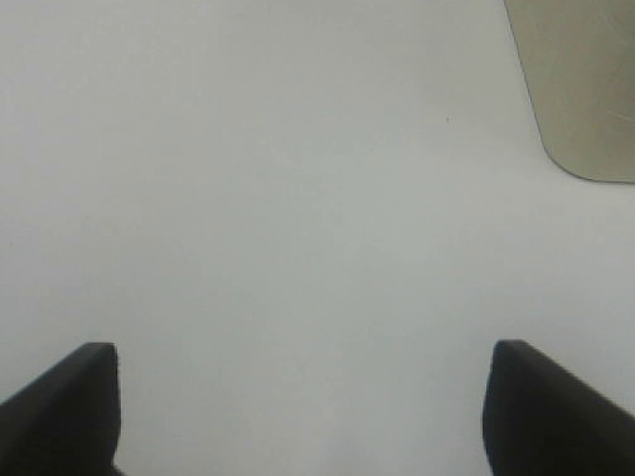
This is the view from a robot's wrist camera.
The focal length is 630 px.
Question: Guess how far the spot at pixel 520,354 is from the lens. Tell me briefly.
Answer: Depth: 0.110 m.

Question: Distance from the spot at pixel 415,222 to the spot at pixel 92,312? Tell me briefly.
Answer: They're about 0.200 m apart.

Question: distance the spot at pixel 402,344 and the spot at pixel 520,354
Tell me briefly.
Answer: 0.249 m or so.

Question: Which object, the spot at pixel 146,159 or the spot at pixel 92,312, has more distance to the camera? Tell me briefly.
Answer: I think the spot at pixel 146,159.

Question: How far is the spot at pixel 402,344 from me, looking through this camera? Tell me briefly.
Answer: Roughly 0.356 m from the viewpoint.

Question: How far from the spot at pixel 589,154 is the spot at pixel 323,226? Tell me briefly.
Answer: Around 0.181 m.

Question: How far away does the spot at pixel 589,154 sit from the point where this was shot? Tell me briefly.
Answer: The spot at pixel 589,154 sits about 0.417 m away.

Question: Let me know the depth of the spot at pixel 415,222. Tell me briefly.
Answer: The camera is 0.400 m from the spot at pixel 415,222.

